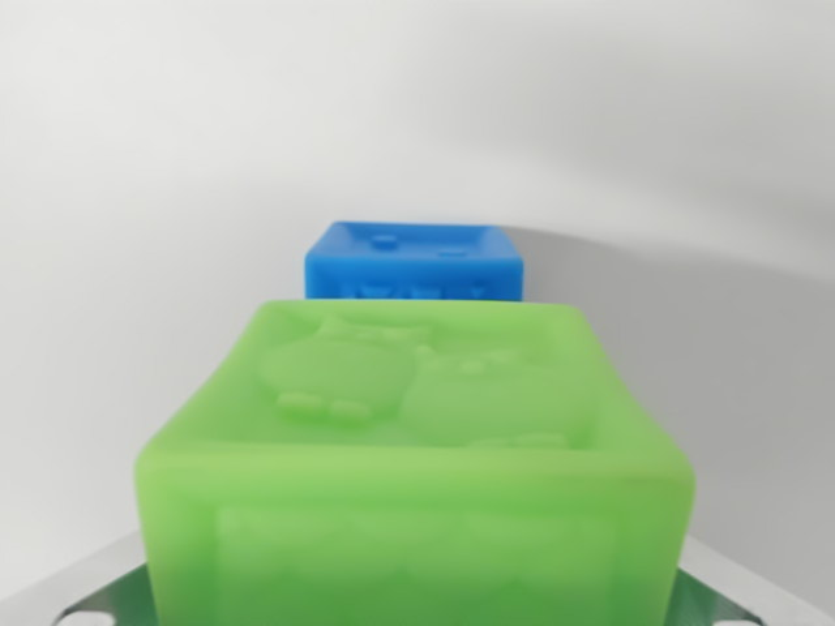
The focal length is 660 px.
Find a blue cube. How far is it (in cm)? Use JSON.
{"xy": [360, 260], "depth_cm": 15.8}
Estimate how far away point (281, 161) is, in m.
0.200
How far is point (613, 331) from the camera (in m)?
0.214
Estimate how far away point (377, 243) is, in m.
0.183
